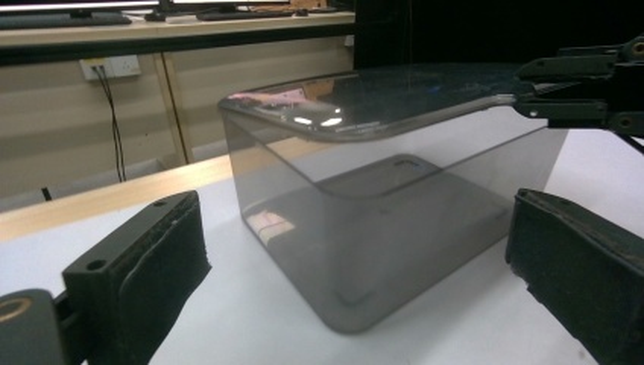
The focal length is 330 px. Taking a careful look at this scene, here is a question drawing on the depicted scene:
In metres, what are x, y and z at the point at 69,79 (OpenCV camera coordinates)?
(-0.839, -0.341, 1.081)

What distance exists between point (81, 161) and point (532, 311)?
1.434 meters

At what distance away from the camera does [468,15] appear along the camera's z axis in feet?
3.939

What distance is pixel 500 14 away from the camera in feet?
3.677

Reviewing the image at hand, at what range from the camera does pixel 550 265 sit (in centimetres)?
7.9

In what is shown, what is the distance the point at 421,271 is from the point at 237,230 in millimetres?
155

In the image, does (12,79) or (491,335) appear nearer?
(491,335)

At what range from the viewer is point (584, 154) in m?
0.402

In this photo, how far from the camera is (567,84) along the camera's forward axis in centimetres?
17.4

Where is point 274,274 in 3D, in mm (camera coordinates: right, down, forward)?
(-35, 66, 238)

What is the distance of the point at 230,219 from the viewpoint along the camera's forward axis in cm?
29.4

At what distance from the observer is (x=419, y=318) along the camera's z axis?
8.09 inches

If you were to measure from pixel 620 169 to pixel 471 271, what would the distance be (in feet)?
0.902

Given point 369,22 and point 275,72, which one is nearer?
point 369,22

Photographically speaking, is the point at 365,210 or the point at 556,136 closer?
the point at 365,210

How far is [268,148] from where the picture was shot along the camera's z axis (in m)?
0.189

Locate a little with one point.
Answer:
(380, 98)

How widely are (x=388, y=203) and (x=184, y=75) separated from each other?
138.0 cm
